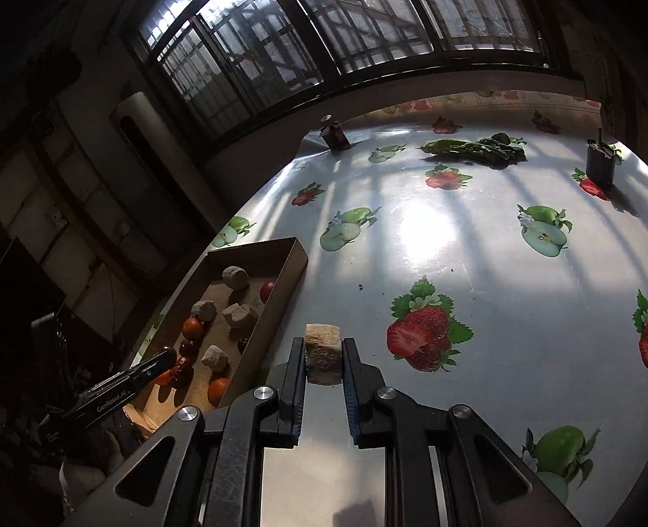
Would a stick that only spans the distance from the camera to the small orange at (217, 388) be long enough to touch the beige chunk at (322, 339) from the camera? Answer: yes
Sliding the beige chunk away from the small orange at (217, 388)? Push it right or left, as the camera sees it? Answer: right
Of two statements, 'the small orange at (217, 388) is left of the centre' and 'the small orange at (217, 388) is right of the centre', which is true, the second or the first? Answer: the first
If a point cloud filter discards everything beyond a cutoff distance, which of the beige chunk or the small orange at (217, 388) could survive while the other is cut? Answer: the beige chunk
